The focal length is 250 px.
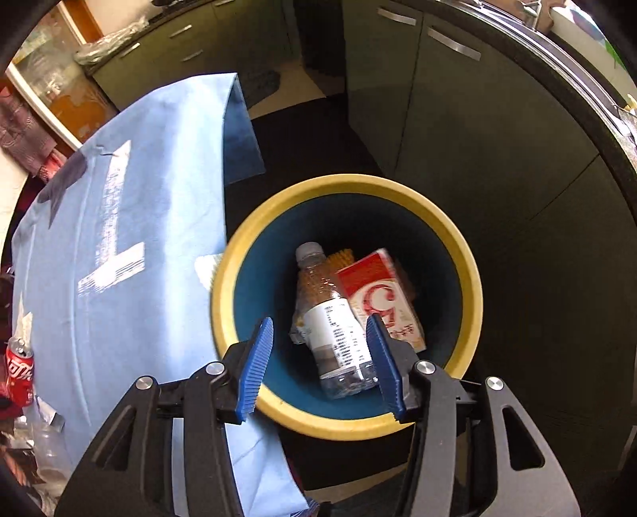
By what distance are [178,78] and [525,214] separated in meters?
1.852

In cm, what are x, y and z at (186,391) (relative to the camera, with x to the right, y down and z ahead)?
(-4.1, 4.1, 6.2)

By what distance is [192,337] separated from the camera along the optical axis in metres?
0.176

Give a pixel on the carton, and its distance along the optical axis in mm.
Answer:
[378,294], 228 mm

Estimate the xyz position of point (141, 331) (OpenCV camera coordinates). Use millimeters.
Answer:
(-137, 55, 152)

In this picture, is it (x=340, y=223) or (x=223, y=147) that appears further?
(x=223, y=147)

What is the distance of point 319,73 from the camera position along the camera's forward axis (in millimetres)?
991

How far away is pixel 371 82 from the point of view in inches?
23.33

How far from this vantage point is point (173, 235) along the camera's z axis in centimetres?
18.6

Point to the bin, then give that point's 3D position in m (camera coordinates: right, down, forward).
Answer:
(466, 254), at (0.134, -0.007, 0.190)

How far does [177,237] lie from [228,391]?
0.538 feet

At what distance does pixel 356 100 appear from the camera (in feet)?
2.551

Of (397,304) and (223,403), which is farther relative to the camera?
(397,304)

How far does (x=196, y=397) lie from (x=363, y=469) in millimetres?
885

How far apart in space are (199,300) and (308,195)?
138 mm

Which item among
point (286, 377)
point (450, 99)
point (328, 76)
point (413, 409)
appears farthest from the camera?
point (328, 76)

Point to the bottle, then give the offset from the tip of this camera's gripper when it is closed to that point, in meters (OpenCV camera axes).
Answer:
(330, 322), offset (0.012, 0.020, 0.096)

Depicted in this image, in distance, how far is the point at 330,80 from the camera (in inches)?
35.98

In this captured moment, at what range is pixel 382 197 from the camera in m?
0.220

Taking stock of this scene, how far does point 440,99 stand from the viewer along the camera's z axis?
368 mm
